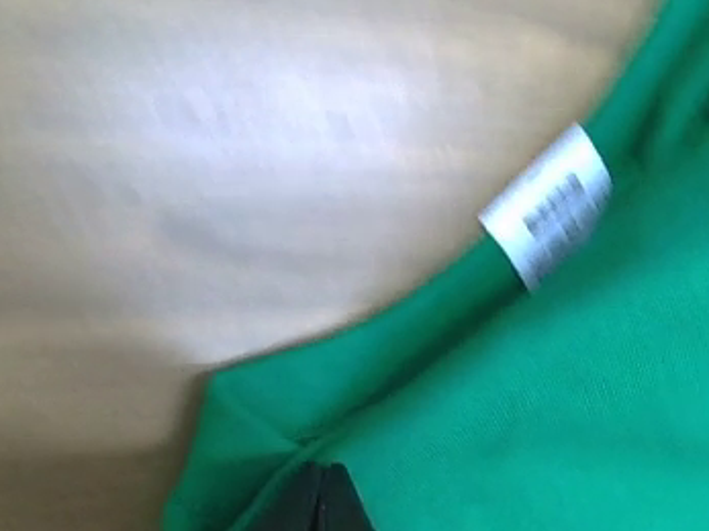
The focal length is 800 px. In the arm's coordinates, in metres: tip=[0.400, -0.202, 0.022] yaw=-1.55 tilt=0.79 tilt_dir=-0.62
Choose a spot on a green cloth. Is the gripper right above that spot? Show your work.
Green cloth: pixel (644, 442)
Where the gripper would land: (296, 453)
Error right in the picture ≈ 0.095 m
Error up in the picture ≈ -0.015 m
Picture right, in the arm's axes = (cos(yaw), sin(yaw)) = (cos(-1.55), sin(-1.55)) = (0.021, -1.000)
Picture up, in the arm's axes = (-sin(yaw), cos(yaw)) = (1.000, 0.021)
Move = error right × picture right + error up × picture up = 0.095 × (0.021, -1.000) + (-0.015) × (1.000, 0.021) = (-0.013, -0.095) m
Goal = tip + move = (0.400, -0.202) + (-0.013, -0.095) = (0.387, -0.297) m
Distance to move = √((-0.013)² + (-0.095)²) = 0.096 m
Lined up (within 0.02 m)? 0.096 ≥ 0.02, so no
